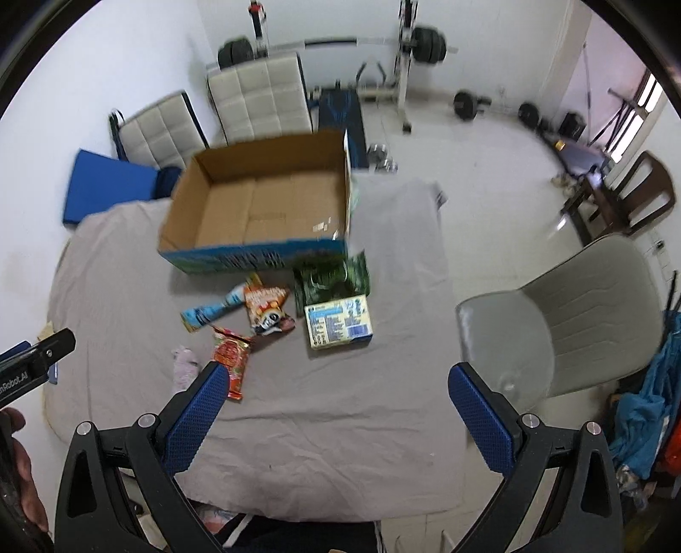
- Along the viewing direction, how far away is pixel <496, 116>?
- 1.767 m
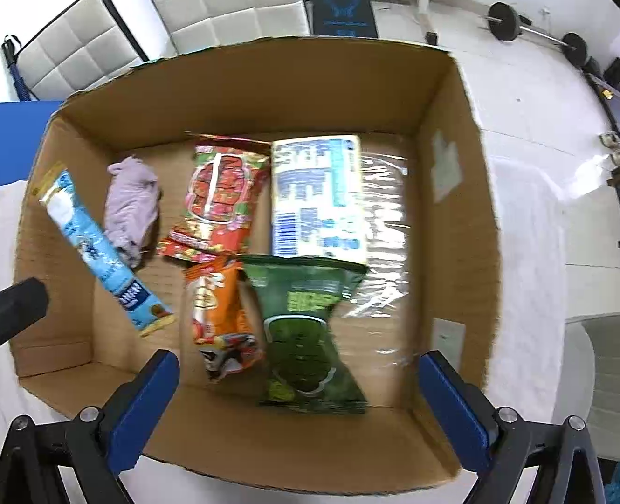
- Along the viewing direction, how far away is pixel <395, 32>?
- 1.122 m
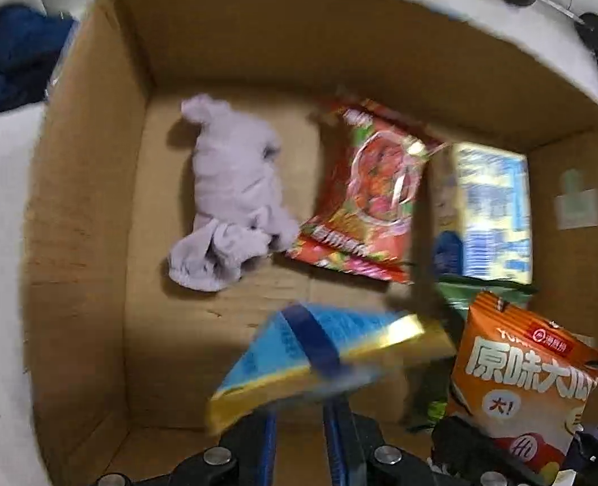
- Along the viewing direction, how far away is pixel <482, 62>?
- 0.158 m
